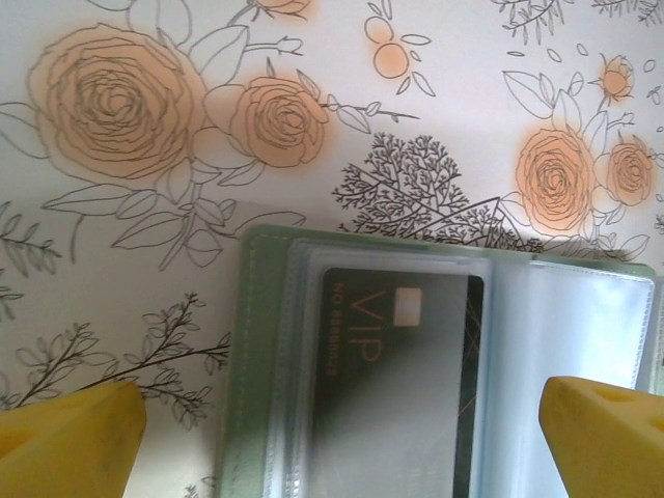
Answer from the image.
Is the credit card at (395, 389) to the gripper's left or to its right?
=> Right
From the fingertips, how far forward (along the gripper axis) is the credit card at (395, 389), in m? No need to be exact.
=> 0.02 m
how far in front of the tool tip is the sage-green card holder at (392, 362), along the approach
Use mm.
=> 21 mm
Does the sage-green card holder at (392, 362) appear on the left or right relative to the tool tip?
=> Right
